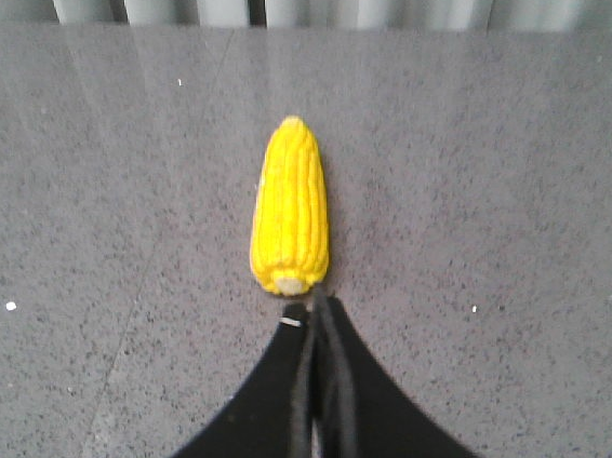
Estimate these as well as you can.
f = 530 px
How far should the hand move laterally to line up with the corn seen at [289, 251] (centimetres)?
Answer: left by 1.5 centimetres
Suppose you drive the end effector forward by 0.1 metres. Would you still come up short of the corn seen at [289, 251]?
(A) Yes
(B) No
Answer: A
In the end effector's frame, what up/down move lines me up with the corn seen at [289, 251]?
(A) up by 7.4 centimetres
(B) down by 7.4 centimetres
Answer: B
